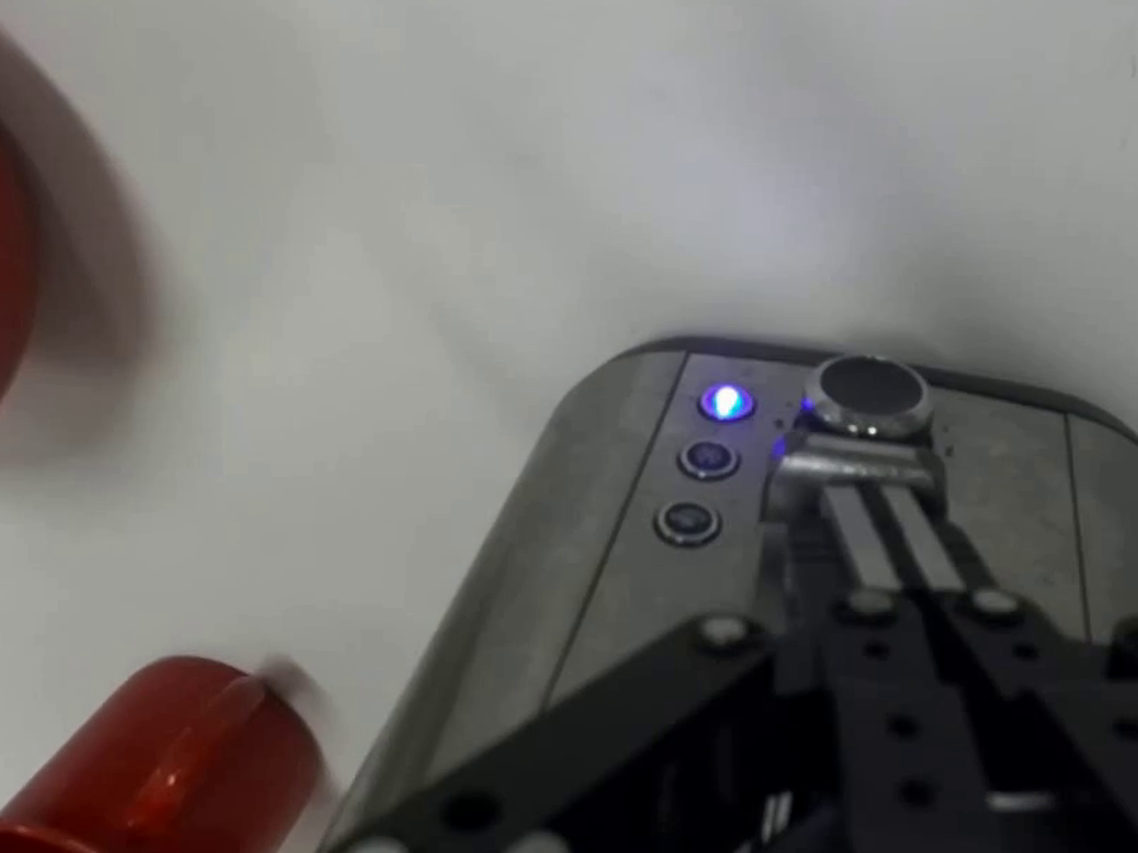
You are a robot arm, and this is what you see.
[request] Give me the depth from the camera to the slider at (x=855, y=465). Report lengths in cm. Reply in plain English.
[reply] Looking through the camera, the slider at (x=855, y=465) is about 17.4 cm away.
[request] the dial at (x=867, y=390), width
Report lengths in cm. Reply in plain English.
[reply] Edge to edge, the dial at (x=867, y=390) spans 2.2 cm.
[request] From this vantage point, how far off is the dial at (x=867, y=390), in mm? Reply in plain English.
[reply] Relative to the camera, the dial at (x=867, y=390) sits at a depth of 184 mm.
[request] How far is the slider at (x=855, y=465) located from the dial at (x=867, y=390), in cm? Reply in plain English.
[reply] Measured in 3D, the distance from the slider at (x=855, y=465) to the dial at (x=867, y=390) is 1.7 cm.
